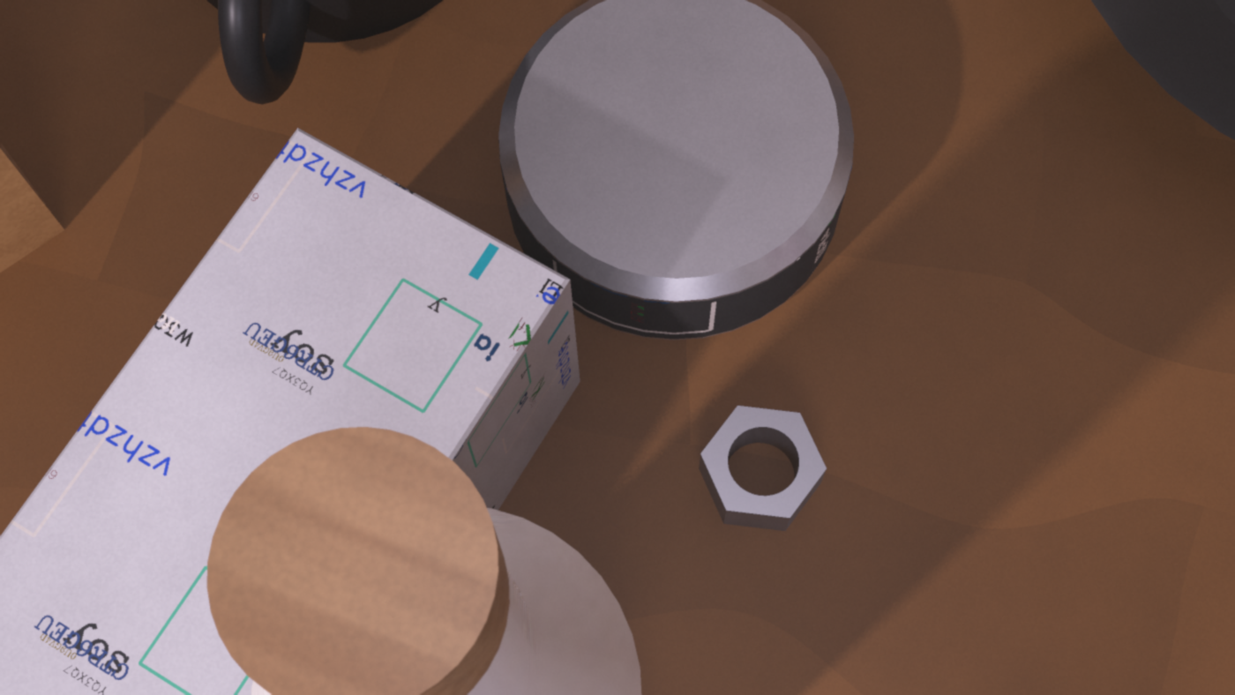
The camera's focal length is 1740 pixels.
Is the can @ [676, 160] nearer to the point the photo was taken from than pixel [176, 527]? no
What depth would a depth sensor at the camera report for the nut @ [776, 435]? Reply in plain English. Relative to the camera, the nut @ [776, 435] sits at a depth of 41.3 centimeters.
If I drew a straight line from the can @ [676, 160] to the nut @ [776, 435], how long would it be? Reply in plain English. The straight-line distance between the can @ [676, 160] and the nut @ [776, 435] is 6.9 centimeters.
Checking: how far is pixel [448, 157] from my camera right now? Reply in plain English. Measured from the camera, pixel [448, 157] is 44.9 centimeters away.
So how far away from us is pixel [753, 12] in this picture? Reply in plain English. Measured from the camera, pixel [753, 12] is 42.2 centimeters away.
